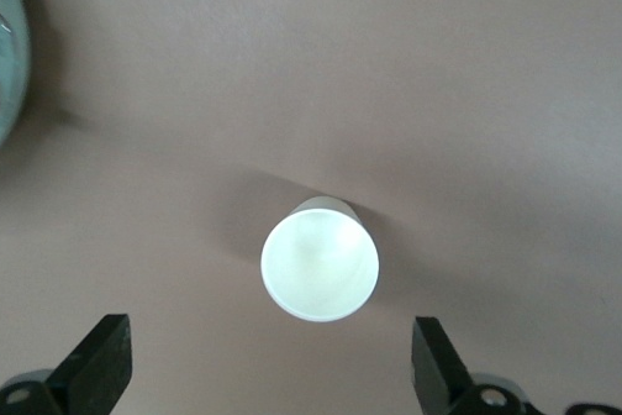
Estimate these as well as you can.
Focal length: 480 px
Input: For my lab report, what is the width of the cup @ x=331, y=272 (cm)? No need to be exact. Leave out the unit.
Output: 8
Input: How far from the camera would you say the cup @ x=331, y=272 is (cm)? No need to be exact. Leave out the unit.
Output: 33
